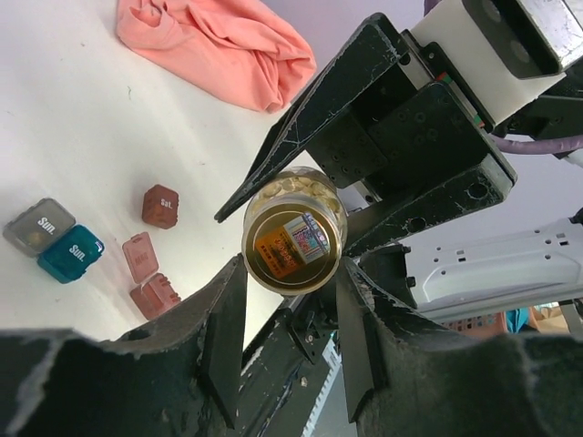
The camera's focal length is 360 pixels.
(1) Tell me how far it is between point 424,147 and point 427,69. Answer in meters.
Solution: approx 0.036 m
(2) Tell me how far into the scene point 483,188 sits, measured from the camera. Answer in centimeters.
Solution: It's about 15.6 cm away.
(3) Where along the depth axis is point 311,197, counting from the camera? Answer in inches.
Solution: Roughly 5.7 in from the viewpoint.
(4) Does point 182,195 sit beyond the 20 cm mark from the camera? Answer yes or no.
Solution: yes
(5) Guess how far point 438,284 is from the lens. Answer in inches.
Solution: Maybe 16.7 in.
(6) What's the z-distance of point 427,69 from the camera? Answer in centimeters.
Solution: It's roughly 15.9 cm from the lens.
